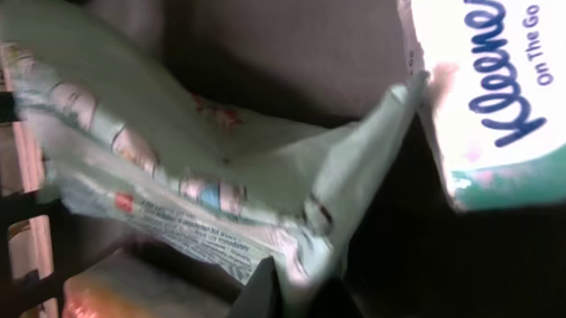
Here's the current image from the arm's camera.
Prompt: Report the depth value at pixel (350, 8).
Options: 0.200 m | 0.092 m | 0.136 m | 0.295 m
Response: 0.092 m

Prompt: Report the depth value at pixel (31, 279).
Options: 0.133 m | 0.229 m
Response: 0.133 m

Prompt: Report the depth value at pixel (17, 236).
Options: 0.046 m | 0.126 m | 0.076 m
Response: 0.126 m

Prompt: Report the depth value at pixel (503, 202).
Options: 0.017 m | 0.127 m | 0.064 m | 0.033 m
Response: 0.064 m

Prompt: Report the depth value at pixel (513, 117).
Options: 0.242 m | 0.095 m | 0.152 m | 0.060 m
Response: 0.060 m

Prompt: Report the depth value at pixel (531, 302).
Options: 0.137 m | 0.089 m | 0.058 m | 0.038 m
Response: 0.089 m

